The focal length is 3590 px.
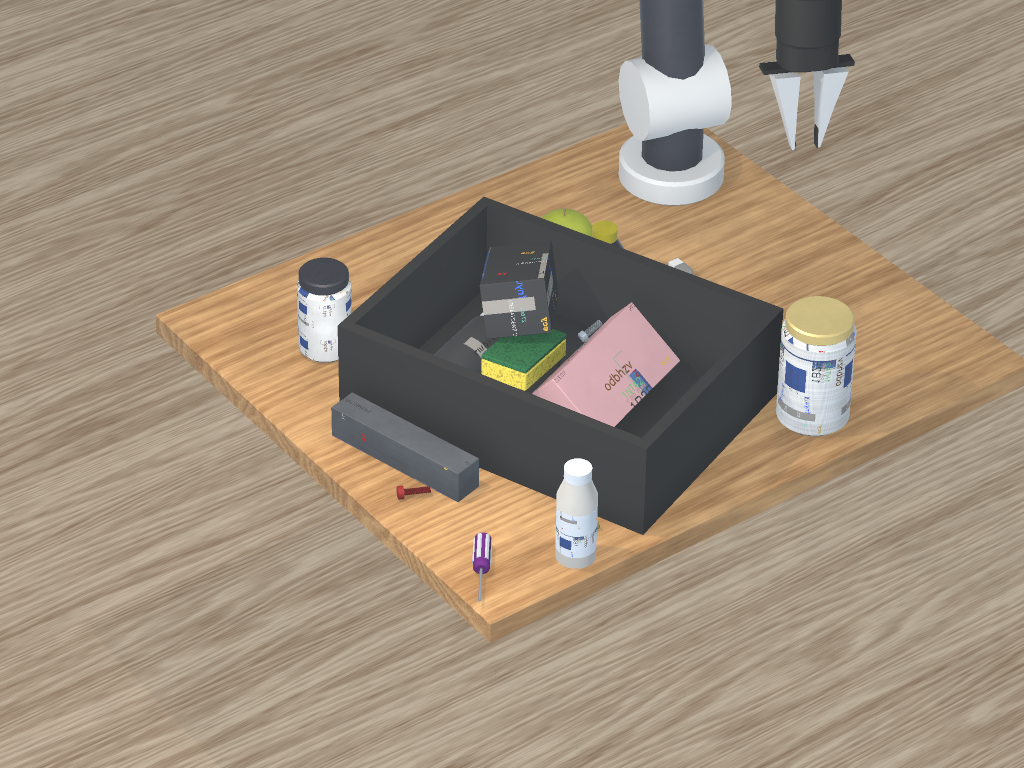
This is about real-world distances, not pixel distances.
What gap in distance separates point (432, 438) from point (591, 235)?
1.371 ft

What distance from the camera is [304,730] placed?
487.3 cm

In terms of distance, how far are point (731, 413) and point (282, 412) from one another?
50.8 centimetres

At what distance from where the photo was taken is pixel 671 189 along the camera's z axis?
4369 mm

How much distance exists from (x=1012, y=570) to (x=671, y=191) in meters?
1.065

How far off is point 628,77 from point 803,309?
1.632ft

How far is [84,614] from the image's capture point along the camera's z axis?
5056mm

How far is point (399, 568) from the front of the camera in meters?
5.140

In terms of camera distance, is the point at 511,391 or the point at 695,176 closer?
the point at 511,391

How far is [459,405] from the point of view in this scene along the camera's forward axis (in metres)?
3.949

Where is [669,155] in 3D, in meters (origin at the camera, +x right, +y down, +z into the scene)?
(0.192, -0.278, 4.371)

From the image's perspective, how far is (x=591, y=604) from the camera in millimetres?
5083

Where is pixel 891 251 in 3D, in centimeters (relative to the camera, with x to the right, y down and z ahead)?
(61.0, -21.3, 576.7)

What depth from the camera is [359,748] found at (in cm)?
484.7

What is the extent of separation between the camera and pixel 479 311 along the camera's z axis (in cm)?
420.9

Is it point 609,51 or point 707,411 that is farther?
point 609,51

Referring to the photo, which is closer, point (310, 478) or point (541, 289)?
point (541, 289)

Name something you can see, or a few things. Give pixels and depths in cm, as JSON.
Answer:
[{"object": "sponge", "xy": [523, 358], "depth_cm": 397.7}, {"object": "box", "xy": [405, 447], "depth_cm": 394.9}]
